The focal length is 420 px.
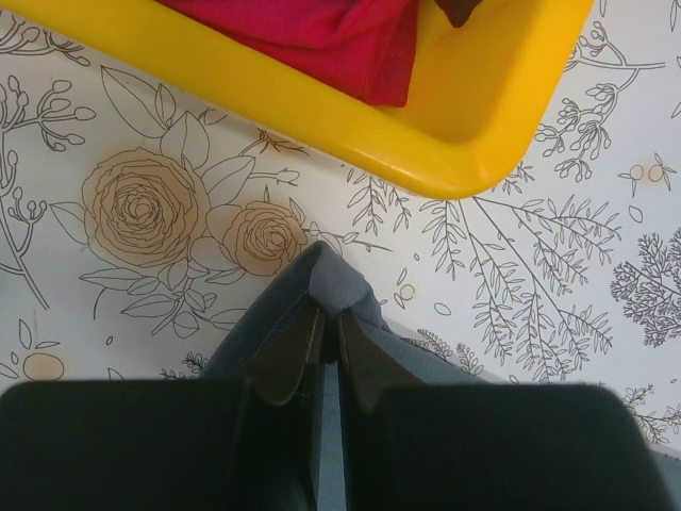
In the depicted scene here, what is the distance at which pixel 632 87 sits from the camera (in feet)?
0.516

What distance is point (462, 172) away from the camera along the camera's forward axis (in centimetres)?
8.7

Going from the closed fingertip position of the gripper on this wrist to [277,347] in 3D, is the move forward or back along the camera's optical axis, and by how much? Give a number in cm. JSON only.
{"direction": "back", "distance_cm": 5.1}

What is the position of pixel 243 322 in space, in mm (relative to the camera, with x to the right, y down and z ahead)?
(-31, 22, 147)

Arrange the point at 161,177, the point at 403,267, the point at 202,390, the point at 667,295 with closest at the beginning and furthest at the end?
the point at 202,390, the point at 161,177, the point at 403,267, the point at 667,295

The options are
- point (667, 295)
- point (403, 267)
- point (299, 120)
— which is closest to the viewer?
point (299, 120)

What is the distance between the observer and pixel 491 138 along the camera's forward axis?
0.086 metres

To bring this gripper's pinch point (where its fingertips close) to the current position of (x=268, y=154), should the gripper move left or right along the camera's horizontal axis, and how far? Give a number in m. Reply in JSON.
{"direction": "left", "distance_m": 0.020}

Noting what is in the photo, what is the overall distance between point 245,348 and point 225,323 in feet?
0.039

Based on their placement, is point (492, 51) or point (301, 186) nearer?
point (492, 51)

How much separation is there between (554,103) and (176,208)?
0.142 meters

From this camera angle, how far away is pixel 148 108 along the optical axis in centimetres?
13.2

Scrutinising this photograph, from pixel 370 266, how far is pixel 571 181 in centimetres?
8.6

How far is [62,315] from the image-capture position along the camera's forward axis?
14.0cm

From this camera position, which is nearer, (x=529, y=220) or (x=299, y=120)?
(x=299, y=120)

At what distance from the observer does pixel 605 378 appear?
0.183 m

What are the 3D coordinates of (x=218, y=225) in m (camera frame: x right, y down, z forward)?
(-0.039, -0.012, 0.142)

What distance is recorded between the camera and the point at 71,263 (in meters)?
0.137

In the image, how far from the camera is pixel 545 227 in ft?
0.535

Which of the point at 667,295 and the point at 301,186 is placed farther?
the point at 667,295

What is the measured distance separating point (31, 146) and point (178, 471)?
0.138 m

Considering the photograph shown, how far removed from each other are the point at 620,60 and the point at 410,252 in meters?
0.107

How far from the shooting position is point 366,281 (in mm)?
155

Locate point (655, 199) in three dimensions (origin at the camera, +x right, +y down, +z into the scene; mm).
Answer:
(133, -24, 169)

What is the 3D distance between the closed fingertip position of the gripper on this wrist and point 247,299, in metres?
0.029

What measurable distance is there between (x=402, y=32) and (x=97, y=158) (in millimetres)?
105

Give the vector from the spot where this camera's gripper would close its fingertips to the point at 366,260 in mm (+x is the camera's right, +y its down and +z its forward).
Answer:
(14, -18, 4)
